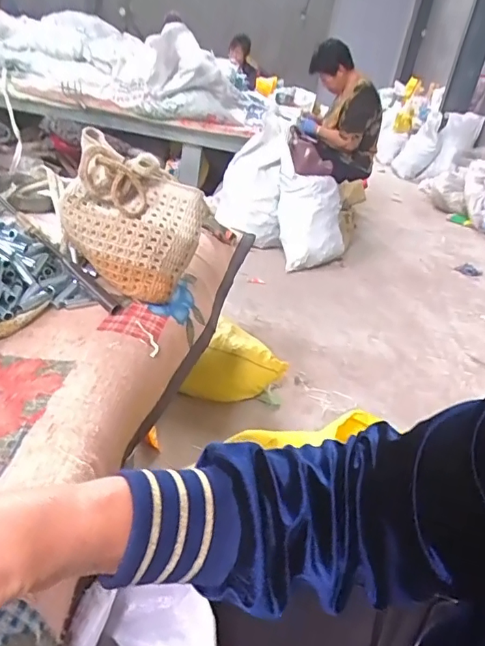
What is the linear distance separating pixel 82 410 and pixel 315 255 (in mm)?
1921

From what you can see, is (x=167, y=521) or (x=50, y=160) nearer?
(x=167, y=521)

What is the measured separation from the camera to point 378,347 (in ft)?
5.669

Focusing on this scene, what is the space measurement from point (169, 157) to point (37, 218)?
5.918ft

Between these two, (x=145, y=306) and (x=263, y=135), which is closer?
(x=145, y=306)

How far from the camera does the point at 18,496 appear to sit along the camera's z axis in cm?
23.8

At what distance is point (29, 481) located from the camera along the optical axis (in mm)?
376

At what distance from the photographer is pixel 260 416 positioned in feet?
4.326

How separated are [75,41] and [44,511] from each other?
9.020 ft

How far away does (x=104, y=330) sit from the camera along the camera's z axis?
1.867 ft

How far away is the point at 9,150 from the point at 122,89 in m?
0.743

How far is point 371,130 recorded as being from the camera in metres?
2.638

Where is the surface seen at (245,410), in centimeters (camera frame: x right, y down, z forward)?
(0.8, 23.4, 131.3)

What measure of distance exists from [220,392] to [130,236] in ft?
2.485

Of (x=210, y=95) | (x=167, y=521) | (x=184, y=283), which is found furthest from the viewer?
(x=210, y=95)

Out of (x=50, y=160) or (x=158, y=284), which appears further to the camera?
(x=50, y=160)

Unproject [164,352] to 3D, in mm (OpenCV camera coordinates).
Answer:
(-93, 35, 593)

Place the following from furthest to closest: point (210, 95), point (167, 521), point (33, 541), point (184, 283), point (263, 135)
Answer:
point (263, 135) > point (210, 95) > point (184, 283) > point (167, 521) > point (33, 541)

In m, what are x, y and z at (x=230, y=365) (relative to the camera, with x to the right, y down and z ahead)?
(-0.032, 0.113, 1.302)

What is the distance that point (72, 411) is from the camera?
444 mm

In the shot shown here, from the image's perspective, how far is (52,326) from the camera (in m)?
0.571

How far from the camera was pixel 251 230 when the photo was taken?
2282 mm

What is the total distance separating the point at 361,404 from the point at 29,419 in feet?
3.718
